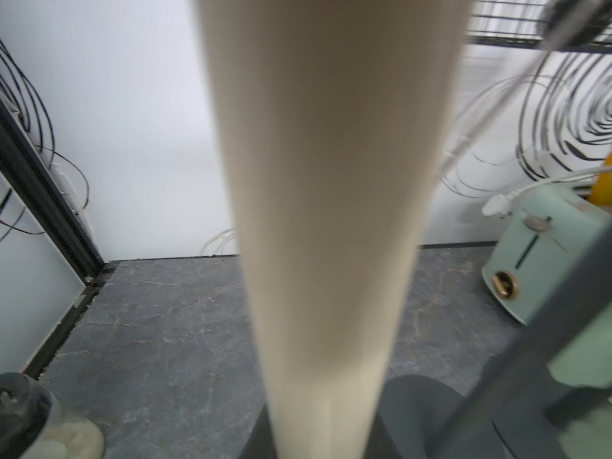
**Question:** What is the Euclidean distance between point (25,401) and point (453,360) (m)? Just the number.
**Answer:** 0.410

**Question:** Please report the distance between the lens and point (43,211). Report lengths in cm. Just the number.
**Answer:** 38.8

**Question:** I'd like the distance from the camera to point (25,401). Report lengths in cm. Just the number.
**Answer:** 19.0

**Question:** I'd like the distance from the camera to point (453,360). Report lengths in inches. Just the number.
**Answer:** 12.4

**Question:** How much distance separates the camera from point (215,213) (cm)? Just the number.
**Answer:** 45.6

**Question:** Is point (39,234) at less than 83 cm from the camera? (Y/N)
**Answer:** Y

